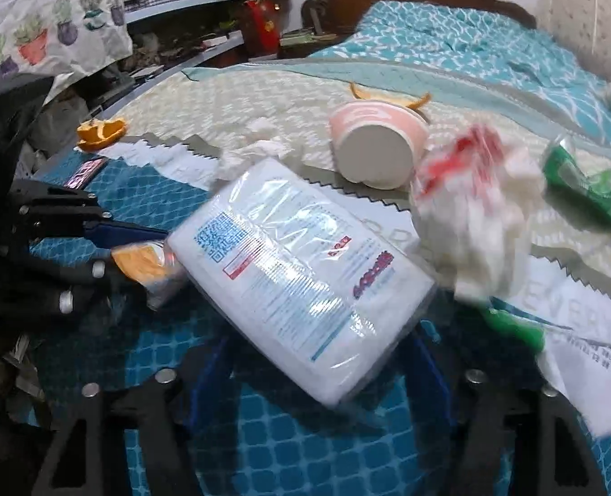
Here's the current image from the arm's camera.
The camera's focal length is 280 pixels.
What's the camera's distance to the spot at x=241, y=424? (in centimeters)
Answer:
9.9 centimeters
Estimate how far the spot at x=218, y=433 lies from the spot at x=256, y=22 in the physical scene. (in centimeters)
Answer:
217.3 centimeters
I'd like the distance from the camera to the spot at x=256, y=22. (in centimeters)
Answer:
145.4 centimeters
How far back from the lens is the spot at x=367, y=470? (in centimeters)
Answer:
7.9 centimeters
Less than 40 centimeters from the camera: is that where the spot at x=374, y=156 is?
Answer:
yes
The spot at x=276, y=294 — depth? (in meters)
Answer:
0.090 meters
